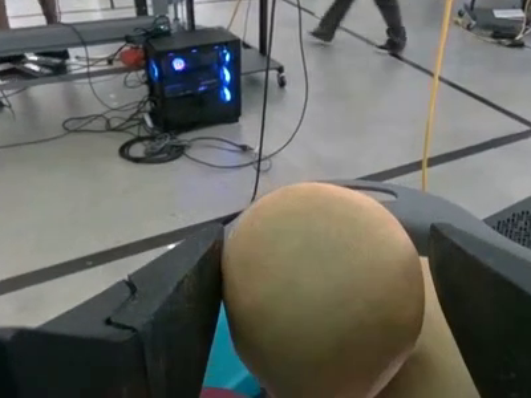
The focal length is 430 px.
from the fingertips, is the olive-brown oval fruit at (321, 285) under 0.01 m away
No
